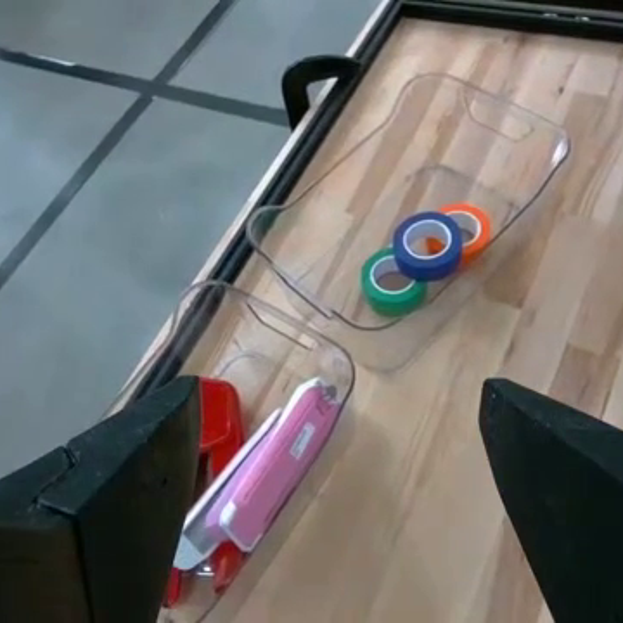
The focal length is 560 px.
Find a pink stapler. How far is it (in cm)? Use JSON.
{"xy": [232, 513], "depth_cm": 35.4}
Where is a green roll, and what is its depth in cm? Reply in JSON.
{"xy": [395, 295], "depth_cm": 51.0}
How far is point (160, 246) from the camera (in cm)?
180.7
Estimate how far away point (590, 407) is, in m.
0.452
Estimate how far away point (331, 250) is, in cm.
58.5
